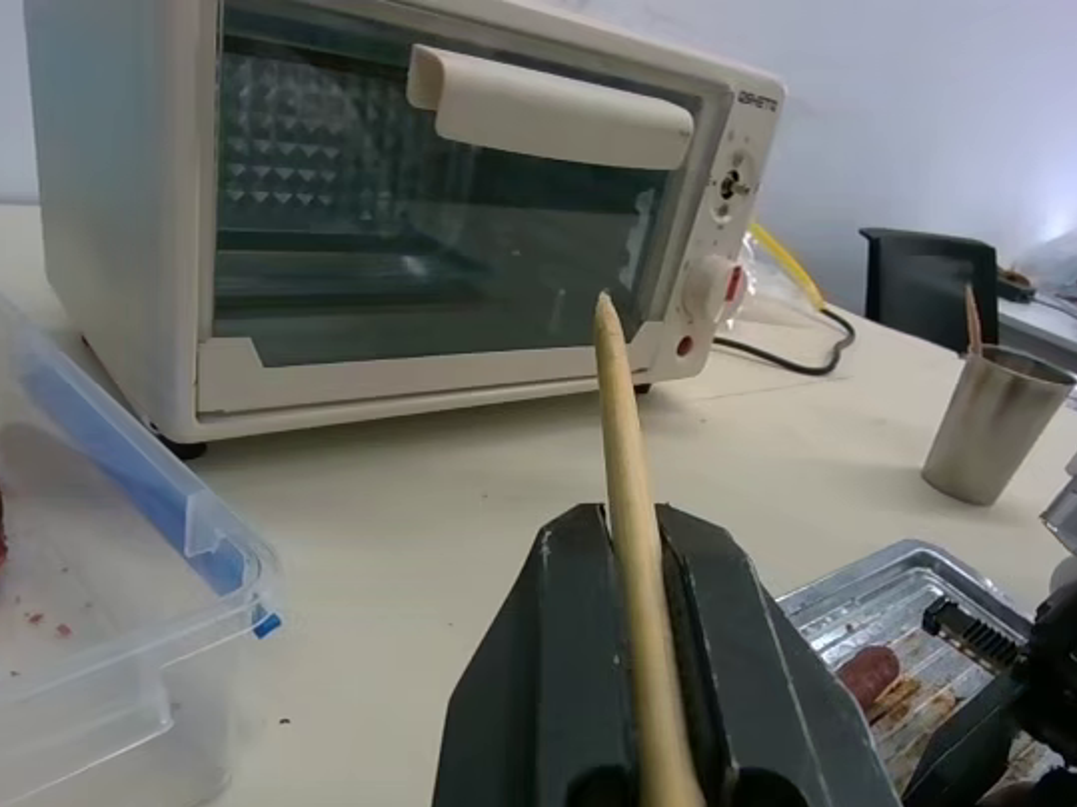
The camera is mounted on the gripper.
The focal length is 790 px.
<question>I'm wondering whether the cup seen at (1010,394) is less wide than 1.7 inches. (Y/N)</question>
<answer>N</answer>
